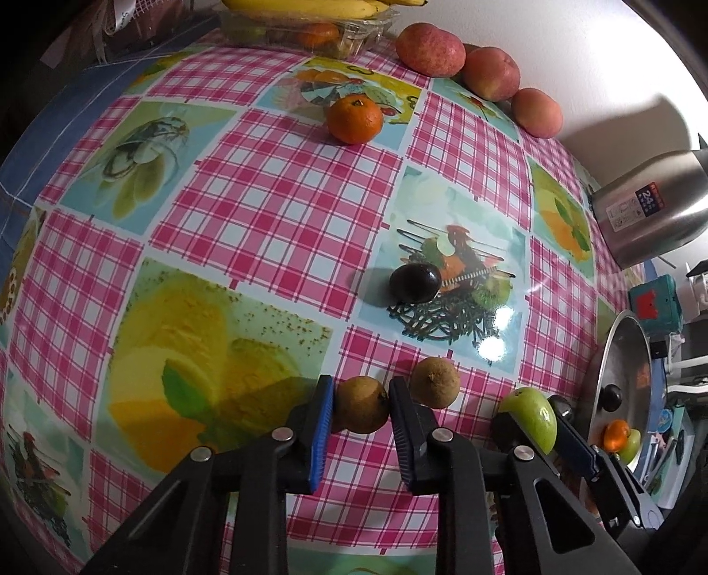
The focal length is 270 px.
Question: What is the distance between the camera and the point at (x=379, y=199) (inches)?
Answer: The point at (x=379, y=199) sits about 6.2 inches away.

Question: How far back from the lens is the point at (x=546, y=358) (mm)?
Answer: Roughly 172 millimetres from the viewpoint.

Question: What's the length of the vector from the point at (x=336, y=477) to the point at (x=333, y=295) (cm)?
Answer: About 9.5 centimetres.

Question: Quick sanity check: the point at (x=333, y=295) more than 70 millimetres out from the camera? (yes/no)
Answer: yes

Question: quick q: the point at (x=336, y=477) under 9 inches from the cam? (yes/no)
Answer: yes

